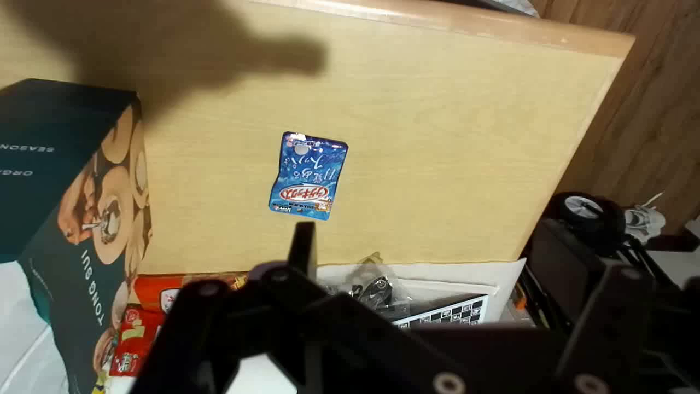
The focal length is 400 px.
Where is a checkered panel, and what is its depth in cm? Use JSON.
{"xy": [454, 312], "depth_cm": 72.6}
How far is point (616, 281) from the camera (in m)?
0.112
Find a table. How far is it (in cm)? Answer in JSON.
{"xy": [448, 147], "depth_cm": 54.3}
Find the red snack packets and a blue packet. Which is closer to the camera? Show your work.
Red snack packets: pixel (135, 334), depth ≈ 60.0 cm
Blue packet: pixel (309, 175), depth ≈ 52.6 cm
Depths: 52.6 < 60.0
Closer: blue packet
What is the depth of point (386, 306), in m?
0.666
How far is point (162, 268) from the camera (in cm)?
59.7
